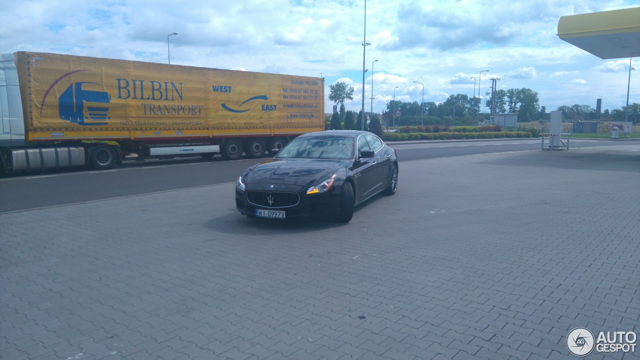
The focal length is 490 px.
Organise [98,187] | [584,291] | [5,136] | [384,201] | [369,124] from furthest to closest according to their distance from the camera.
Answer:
[369,124] > [5,136] > [98,187] > [384,201] > [584,291]

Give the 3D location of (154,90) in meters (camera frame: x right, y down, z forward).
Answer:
(-6.31, -3.42, 18.52)

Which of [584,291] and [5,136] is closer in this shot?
[584,291]

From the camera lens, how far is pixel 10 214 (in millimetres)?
9055

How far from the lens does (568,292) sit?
16.4 ft

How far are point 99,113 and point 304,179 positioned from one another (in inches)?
477

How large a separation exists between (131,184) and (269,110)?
34.3 feet

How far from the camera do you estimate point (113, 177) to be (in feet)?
48.6

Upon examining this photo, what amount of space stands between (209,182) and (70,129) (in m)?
6.12

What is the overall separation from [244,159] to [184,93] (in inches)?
162

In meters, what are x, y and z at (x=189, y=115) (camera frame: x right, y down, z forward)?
(-5.27, -2.62, 19.67)

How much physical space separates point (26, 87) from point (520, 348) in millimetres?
16272

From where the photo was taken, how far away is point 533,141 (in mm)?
46938

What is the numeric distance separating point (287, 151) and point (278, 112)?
548 inches

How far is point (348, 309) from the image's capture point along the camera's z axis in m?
4.55

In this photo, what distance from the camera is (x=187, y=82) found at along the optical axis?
19.6 m

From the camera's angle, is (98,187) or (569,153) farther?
(569,153)

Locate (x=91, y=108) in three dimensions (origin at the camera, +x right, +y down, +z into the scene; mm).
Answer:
(-7905, -2462, 16812)

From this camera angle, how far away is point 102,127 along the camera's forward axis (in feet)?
56.2

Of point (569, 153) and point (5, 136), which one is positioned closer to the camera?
point (5, 136)

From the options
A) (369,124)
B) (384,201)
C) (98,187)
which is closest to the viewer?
(384,201)

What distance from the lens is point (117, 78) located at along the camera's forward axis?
17.4 m

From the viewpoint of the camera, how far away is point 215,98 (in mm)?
20562
